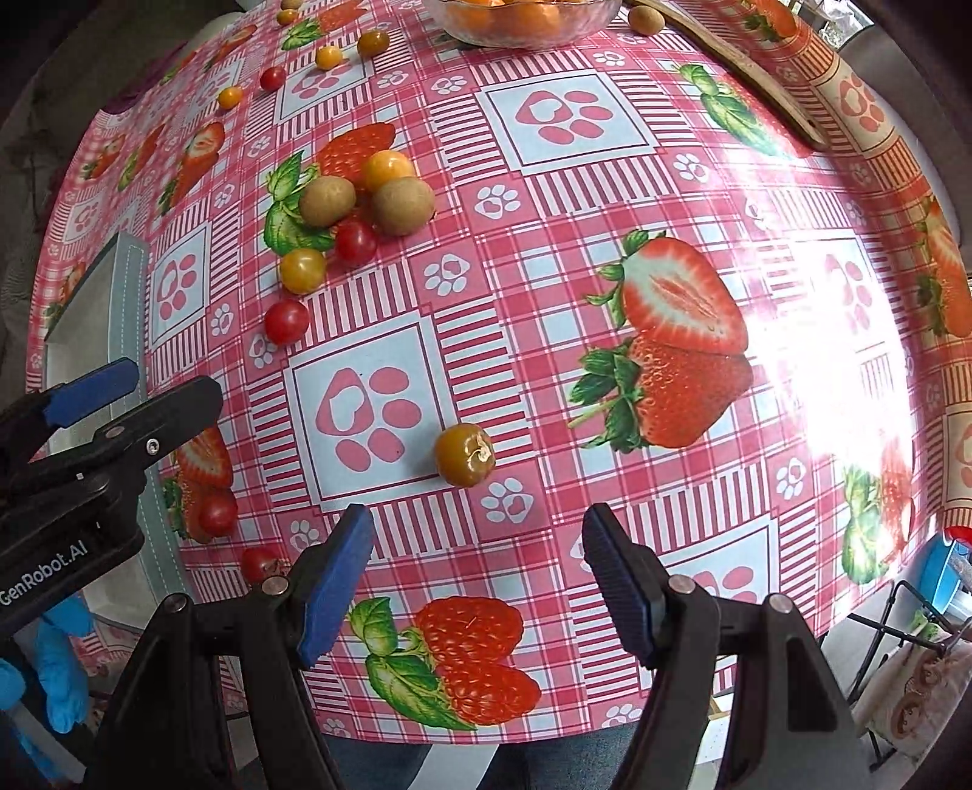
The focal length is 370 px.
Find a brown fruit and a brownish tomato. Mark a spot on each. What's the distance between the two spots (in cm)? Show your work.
Brown fruit: at (403, 204), depth ≈ 12.8 cm
Brownish tomato: at (463, 448), depth ≈ 12.6 cm
Gap in the image plane ≈ 9.7 cm
Depth gap = 12.8 - 12.6 = 0.2 cm
Total distance = sqrt(gap in the image plane^2 + depth gap^2) = sqrt(9.7^2 + 0.2^2) = 9.7 cm
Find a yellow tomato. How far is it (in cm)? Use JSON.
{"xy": [302, 270], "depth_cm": 14.2}
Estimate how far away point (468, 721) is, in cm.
13.9
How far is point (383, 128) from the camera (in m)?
0.154
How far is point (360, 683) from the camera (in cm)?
15.3
